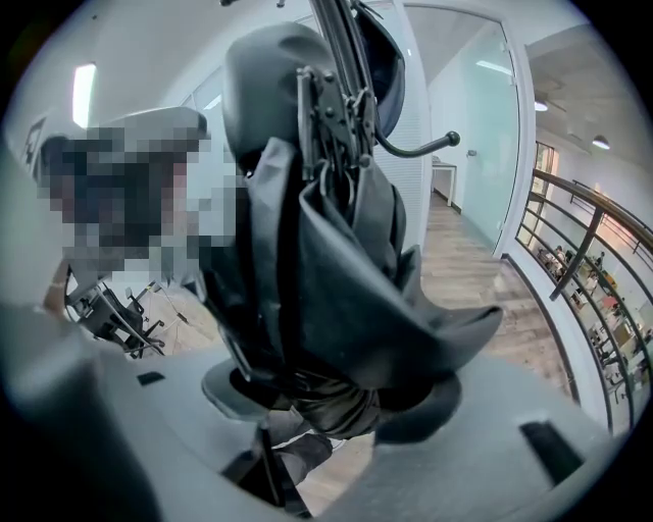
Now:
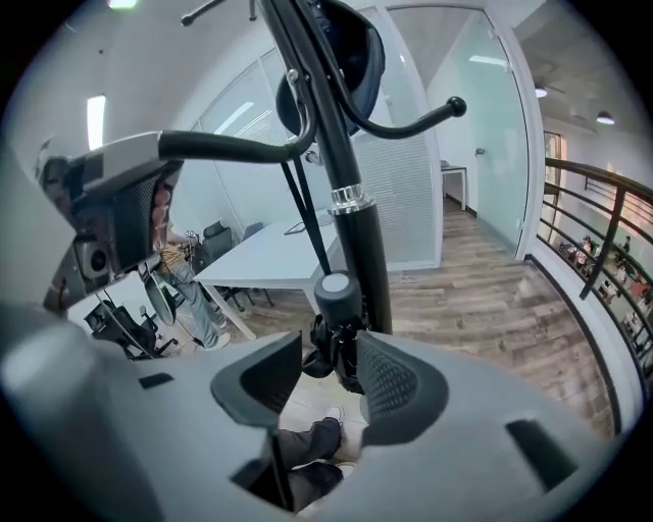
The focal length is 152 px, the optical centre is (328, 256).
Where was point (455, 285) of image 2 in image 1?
[434, 274]
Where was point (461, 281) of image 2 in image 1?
[440, 271]
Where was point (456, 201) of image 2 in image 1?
[443, 197]
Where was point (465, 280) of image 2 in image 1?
[444, 271]
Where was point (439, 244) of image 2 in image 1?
[422, 235]
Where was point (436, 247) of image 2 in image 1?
[419, 237]
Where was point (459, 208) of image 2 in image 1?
[445, 204]
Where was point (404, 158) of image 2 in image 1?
hidden
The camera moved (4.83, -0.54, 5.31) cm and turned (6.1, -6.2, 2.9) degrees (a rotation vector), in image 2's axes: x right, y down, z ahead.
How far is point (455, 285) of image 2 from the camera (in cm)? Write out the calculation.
Same point in image 1: (434, 274)
Lens distortion: too large to triangulate
Depth ≈ 108.3 cm
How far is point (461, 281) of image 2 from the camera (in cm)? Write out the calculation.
Same point in image 1: (440, 271)
Lens distortion: too large to triangulate
Depth ≈ 108.9 cm
